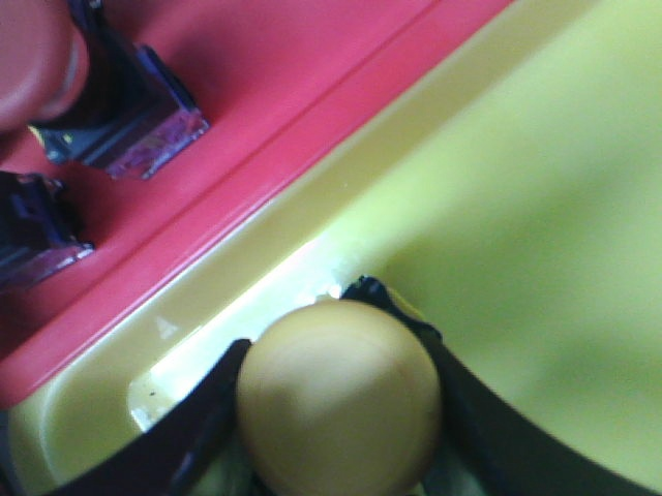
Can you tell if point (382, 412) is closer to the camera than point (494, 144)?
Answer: Yes.
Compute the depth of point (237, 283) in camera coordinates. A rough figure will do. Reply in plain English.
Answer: From where the picture was taken, point (237, 283) is about 0.17 m away.
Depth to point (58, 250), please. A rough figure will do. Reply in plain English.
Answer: The depth at point (58, 250) is 0.17 m.
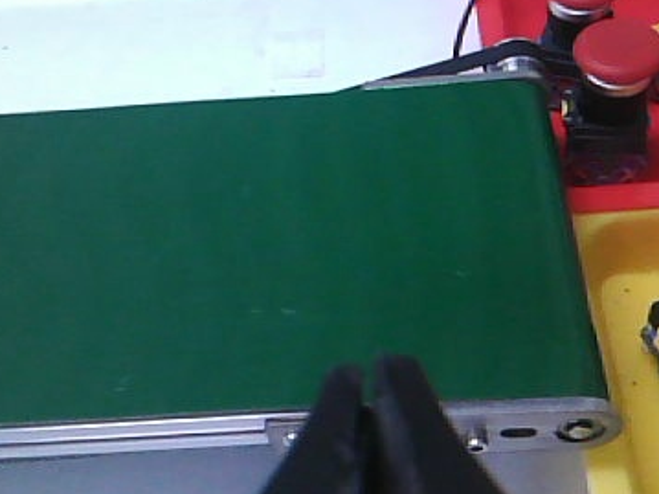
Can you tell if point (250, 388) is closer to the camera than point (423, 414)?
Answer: No.
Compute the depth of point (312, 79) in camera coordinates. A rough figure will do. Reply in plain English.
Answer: From where the picture was taken, point (312, 79) is about 0.50 m away.
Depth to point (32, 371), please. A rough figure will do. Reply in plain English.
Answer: The depth at point (32, 371) is 0.32 m.
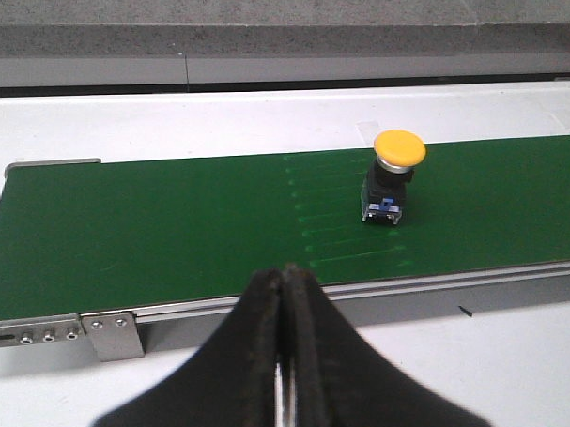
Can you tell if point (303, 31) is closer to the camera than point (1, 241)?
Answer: No.
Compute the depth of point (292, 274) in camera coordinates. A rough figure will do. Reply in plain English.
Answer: From where the picture was taken, point (292, 274) is about 0.11 m away.
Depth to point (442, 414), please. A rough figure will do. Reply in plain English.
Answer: The depth at point (442, 414) is 0.06 m.
